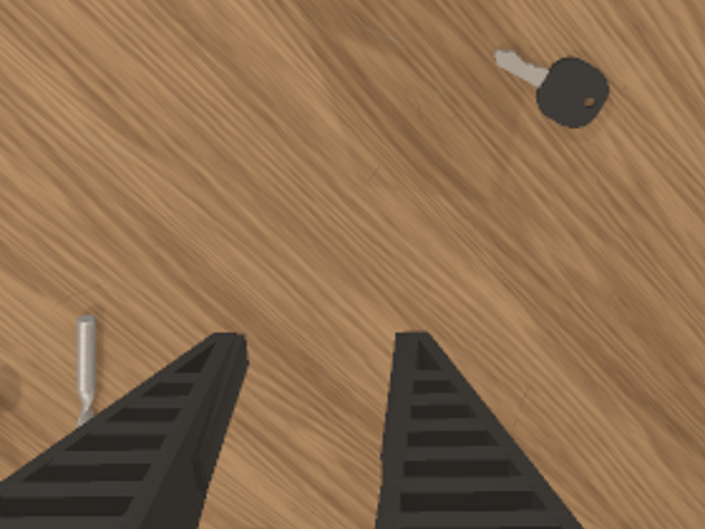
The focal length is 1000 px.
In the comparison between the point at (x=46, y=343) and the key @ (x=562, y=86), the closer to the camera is the key @ (x=562, y=86).
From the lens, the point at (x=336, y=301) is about 15.3in away.
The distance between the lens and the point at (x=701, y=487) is 16.9in.
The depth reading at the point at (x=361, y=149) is 14.1in.
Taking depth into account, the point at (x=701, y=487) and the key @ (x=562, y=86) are 7.8in apart.
